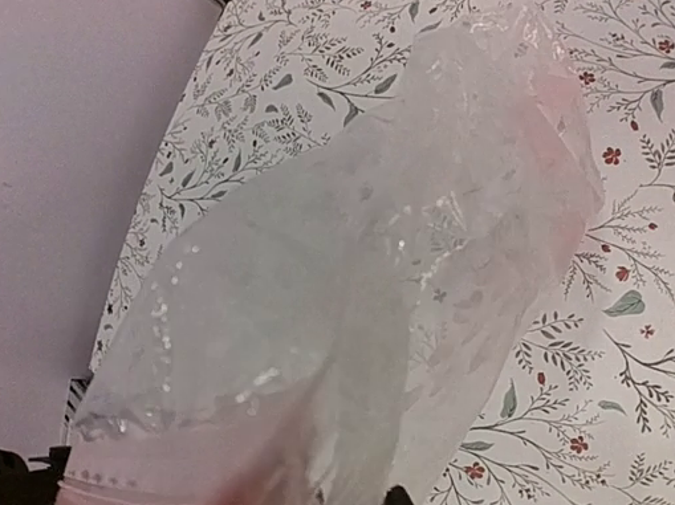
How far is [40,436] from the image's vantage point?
0.634m

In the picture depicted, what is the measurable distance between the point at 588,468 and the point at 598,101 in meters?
0.308

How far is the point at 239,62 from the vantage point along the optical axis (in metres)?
0.606

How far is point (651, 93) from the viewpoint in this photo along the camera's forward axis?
1.025 ft

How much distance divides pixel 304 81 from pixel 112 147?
1.140ft

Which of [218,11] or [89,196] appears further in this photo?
[218,11]

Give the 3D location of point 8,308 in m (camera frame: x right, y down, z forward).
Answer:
(-0.504, 0.079, 0.562)

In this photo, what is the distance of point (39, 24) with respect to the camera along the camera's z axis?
49.4 centimetres

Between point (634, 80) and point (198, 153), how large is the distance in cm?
53.6

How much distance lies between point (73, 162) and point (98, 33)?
0.203m

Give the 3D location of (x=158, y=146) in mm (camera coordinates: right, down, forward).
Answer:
(-307, -184, 722)

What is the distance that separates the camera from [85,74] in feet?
1.902

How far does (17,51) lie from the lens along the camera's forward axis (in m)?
0.482

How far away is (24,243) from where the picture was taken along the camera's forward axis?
1.858ft

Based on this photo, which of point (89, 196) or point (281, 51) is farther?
point (89, 196)

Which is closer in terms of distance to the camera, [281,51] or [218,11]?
[281,51]

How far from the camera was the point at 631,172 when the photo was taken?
0.313m
